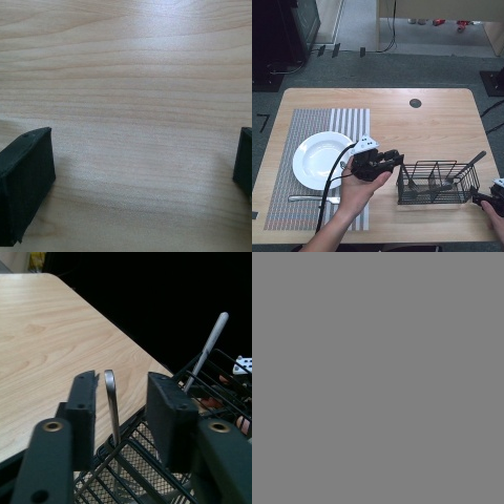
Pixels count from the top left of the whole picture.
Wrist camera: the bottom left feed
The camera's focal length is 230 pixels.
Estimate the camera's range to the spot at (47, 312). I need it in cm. around 43.5 centimetres
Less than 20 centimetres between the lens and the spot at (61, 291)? no
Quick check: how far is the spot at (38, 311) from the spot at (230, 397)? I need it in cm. around 37.2 centimetres
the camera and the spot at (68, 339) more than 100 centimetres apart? no
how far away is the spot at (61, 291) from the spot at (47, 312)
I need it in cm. around 11.3 centimetres
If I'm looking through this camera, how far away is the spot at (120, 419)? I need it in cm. around 33.0 centimetres
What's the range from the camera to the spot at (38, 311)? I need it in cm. around 42.3 centimetres
